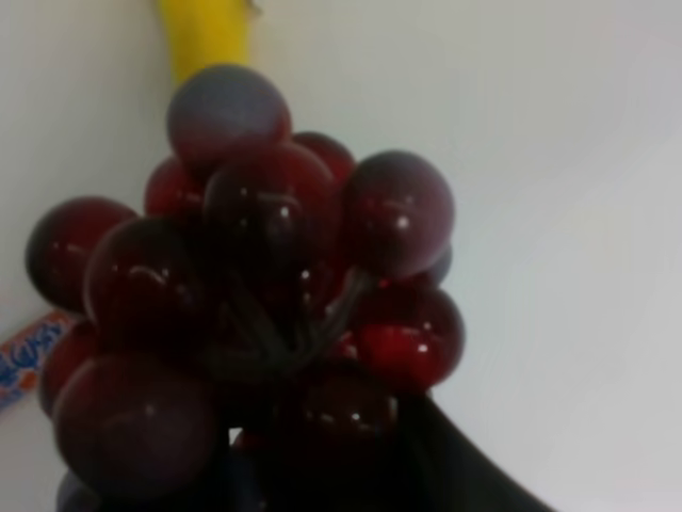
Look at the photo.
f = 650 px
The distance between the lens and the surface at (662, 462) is 33.0 cm.
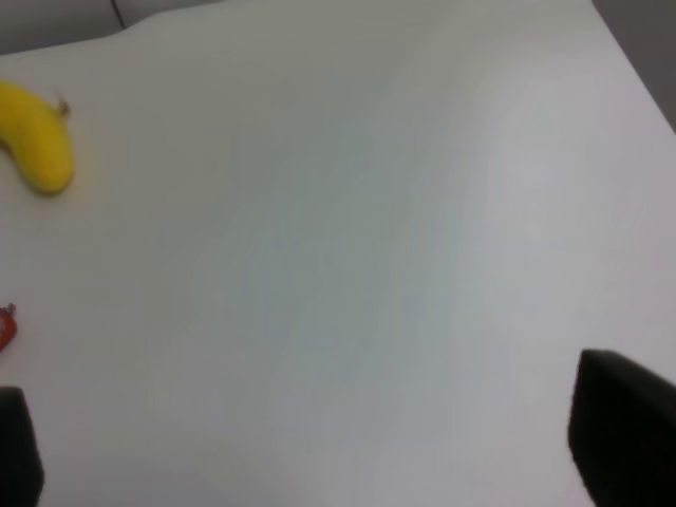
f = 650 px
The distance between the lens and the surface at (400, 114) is 51.4 cm.
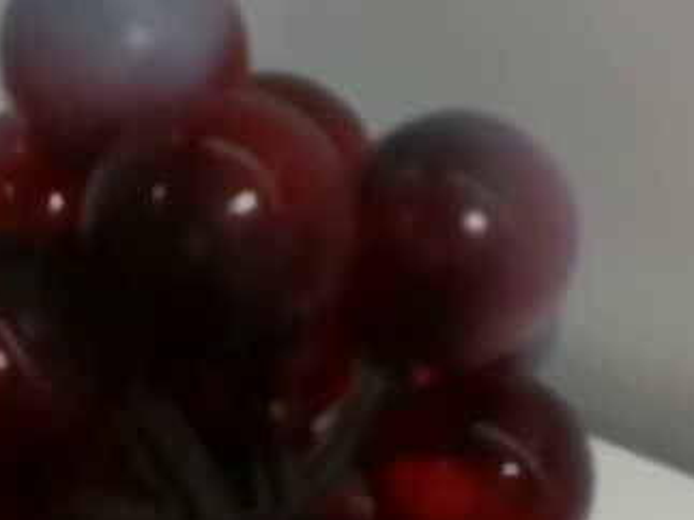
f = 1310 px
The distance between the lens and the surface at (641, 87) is 38.8 cm.
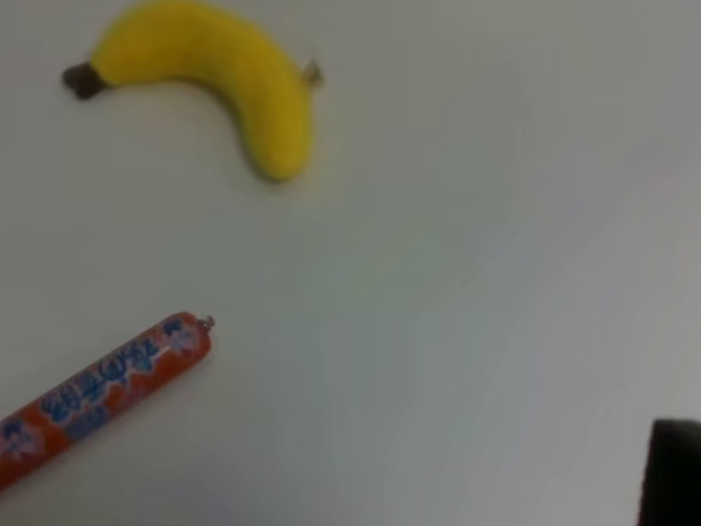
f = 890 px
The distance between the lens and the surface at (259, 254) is 49.7 cm.
